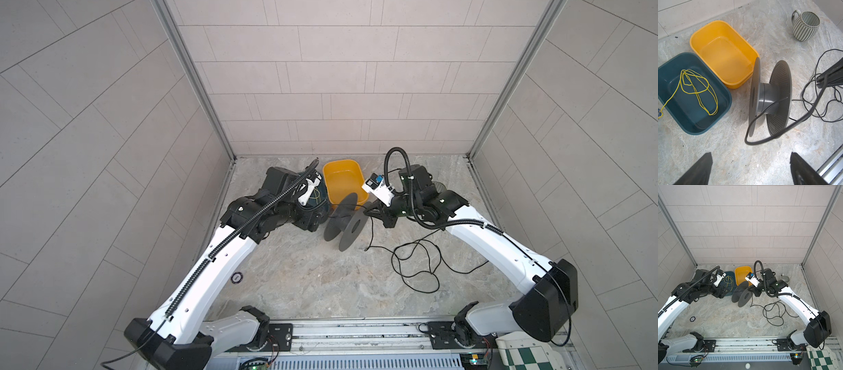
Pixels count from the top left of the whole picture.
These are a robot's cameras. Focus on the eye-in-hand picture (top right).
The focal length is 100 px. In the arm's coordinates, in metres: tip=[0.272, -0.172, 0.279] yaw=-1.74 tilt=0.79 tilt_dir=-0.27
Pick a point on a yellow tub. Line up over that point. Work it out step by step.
Yellow tub: pixel (723, 52)
Going straight down, the gripper lands at: (741, 141)
Error right in the image ≈ -0.083 m
Error up in the image ≈ 0.326 m
Image right, in the arm's axes = (cos(yaw), sin(yaw)) = (cos(-1.74), sin(-1.74)) = (-0.168, -0.986)
Image up, in the arm's axes = (-sin(yaw), cos(yaw)) = (0.986, -0.168)
Move = error right · image right + error up · image up = -0.083 · (-0.168, -0.986) + 0.326 · (0.986, -0.168) = (0.335, 0.027) m
Target = tip + move = (0.272, -0.172) + (0.335, 0.027) = (0.607, -0.145) m
Length of the move = √(0.335² + 0.027²) = 0.336 m
Lined up before moving (within 0.02 m)? 0.336 ≥ 0.02, so no
